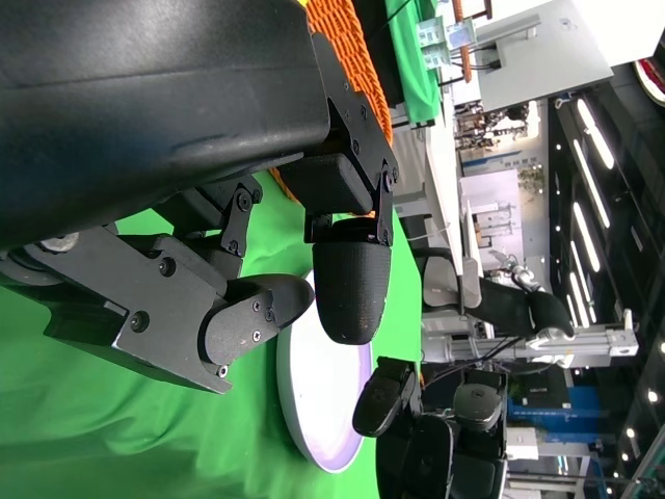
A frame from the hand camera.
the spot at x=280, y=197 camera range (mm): 382
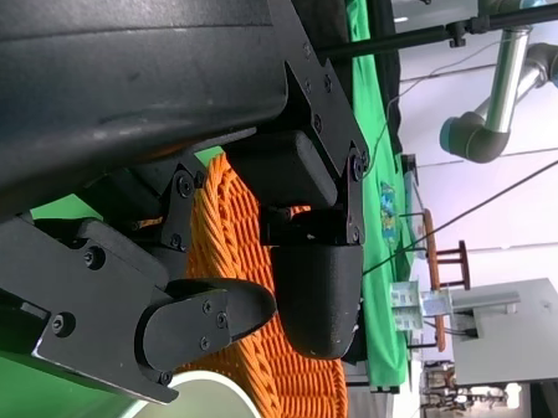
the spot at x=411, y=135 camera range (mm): 1979
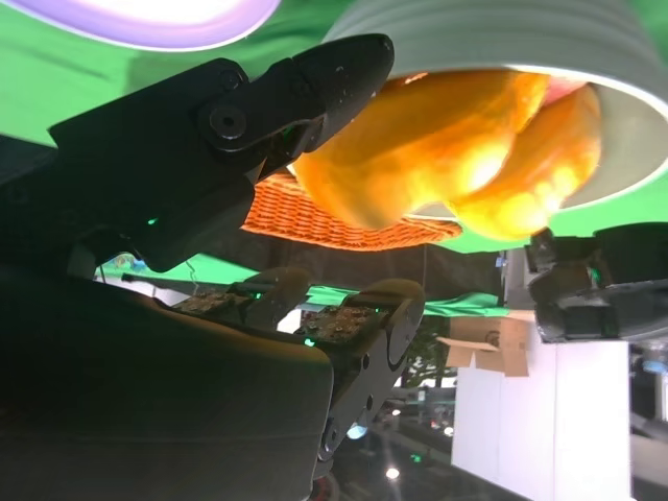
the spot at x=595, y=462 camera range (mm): 1913
